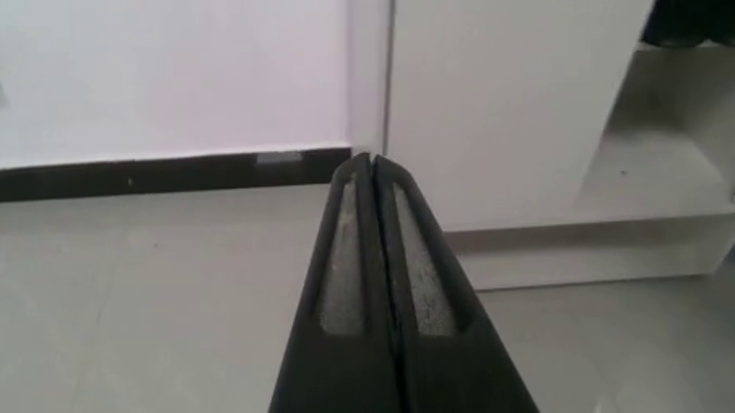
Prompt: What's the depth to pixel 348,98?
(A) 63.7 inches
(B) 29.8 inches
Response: B

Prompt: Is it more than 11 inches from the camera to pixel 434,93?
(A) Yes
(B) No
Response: A

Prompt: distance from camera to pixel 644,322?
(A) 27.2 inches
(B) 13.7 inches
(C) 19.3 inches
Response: A

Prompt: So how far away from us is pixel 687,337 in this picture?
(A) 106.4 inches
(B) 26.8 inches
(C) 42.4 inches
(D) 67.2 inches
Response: B

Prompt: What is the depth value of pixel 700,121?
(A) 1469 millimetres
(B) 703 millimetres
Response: B

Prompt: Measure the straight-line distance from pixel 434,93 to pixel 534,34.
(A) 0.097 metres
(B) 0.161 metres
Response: A

